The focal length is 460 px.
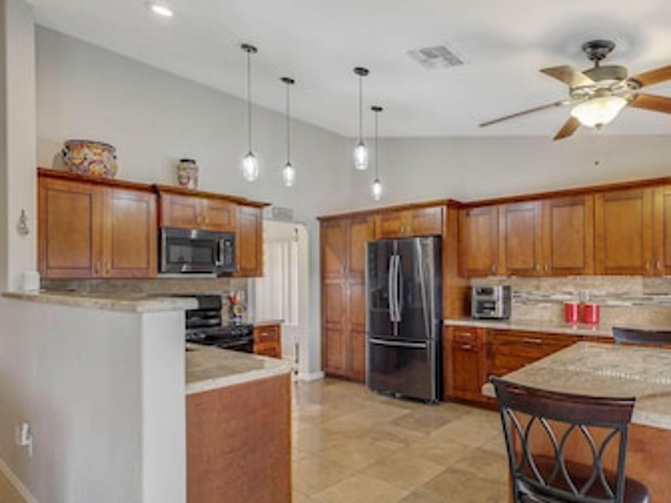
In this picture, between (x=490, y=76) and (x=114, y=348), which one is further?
(x=490, y=76)

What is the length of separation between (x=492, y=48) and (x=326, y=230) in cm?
342

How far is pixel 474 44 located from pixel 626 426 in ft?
8.68

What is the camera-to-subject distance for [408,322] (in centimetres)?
500

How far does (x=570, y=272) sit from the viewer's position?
4383mm

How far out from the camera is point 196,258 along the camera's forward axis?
462 cm

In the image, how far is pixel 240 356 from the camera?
2585mm

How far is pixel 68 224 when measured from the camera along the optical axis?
154 inches

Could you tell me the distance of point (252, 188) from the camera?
5.66 m

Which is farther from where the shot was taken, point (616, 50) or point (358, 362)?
point (358, 362)

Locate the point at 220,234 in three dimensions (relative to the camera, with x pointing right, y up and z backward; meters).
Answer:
(-1.13, 0.14, -4.83)

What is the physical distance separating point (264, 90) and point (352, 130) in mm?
1472

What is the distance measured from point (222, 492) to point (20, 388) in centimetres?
169

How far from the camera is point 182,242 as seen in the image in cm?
456

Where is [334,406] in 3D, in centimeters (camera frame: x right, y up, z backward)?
(2, -164, -475)

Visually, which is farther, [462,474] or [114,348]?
[462,474]

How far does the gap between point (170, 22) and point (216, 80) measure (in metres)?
1.27

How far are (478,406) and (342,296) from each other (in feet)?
7.06

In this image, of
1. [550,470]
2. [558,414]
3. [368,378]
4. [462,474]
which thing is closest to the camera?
[558,414]

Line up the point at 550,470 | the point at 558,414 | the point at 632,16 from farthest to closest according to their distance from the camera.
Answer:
the point at 632,16 > the point at 550,470 > the point at 558,414

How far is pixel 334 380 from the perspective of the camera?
591cm

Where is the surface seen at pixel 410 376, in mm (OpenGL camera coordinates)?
(851, -1395, -4938)

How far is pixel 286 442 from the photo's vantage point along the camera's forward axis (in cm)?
234
